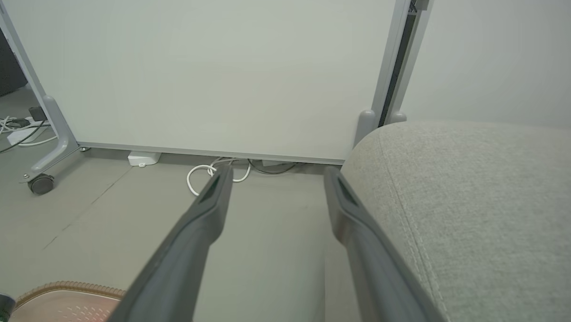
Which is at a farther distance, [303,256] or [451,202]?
[303,256]

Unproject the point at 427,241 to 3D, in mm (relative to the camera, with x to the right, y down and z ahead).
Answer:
(101, 57, 164)

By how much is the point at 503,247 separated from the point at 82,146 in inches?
42.18

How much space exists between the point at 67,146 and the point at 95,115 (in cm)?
17.1

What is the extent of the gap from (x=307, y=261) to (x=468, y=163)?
39.9cm

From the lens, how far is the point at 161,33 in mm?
544

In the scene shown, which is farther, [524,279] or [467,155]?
[467,155]

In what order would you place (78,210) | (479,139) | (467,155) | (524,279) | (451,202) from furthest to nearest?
(78,210)
(479,139)
(467,155)
(451,202)
(524,279)

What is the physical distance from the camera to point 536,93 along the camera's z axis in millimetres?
537

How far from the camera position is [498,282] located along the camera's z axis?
128 mm

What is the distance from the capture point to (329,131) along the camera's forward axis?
2.160ft

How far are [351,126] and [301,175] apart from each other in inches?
9.14

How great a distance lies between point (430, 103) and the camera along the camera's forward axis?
58.4 cm

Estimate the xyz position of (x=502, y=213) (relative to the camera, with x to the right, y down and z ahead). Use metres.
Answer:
(0.157, 0.038, 0.164)

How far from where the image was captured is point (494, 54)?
50.1cm

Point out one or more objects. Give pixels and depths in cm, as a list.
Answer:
- small dark caster wheel (41, 184): 65.3 cm

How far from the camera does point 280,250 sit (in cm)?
54.4

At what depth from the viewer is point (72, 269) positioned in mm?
481
